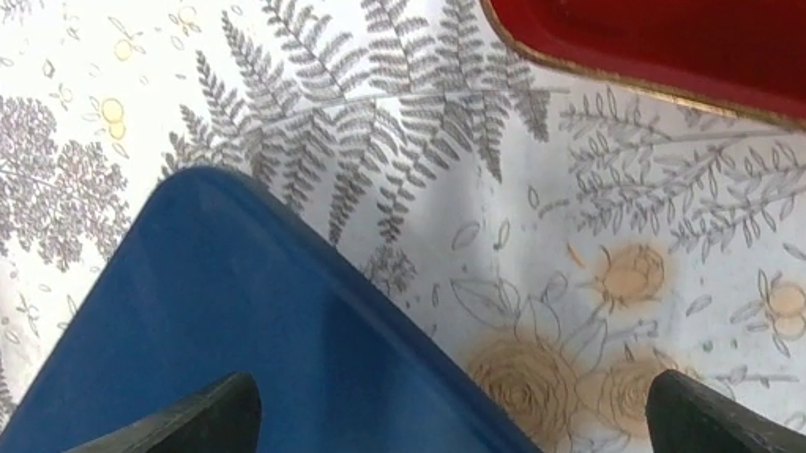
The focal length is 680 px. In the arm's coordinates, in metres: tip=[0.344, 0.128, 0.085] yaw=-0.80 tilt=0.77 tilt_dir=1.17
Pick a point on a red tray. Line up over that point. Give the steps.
Red tray: pixel (792, 26)
Spot straight below the gripper: (543, 318)
Gap right in the image: about 0.069 m
Gap up in the image: about 0.085 m
Image right, in the arm's axes = (cos(yaw), sin(yaw)) = (cos(-0.80), sin(-0.80)) = (0.697, -0.717)
Image up, in the arm's axes = (-sin(yaw), cos(yaw)) = (0.717, 0.697)
Move = gap right * image right + gap up * image up = 0.069 * (0.697, -0.717) + 0.085 * (0.717, 0.697) = (0.109, 0.010) m
New position = tip + move = (0.344, 0.128) + (0.109, 0.010) = (0.453, 0.138) m
Distance to move = sqrt(0.109^2 + 0.010^2) = 0.109 m
Lined up already (within 0.02 m)? 0.109 >= 0.02, so no
